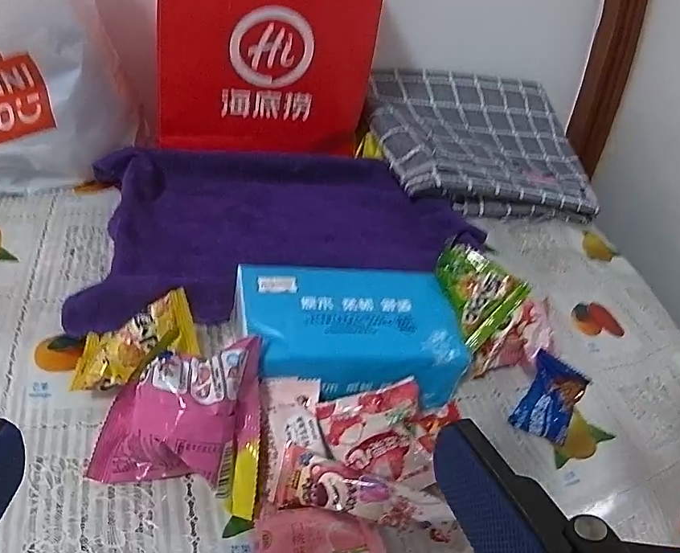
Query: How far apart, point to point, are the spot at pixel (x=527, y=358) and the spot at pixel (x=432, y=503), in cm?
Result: Approximately 18.0 cm.
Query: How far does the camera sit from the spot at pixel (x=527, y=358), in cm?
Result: Approximately 38.6 cm.
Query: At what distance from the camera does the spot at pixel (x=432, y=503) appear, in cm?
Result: Approximately 24.9 cm.
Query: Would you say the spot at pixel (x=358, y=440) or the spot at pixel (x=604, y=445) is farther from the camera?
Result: The spot at pixel (x=604, y=445).
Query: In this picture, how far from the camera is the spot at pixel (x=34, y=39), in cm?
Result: Approximately 33.1 cm.
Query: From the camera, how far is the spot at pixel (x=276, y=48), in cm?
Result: Approximately 45.2 cm.
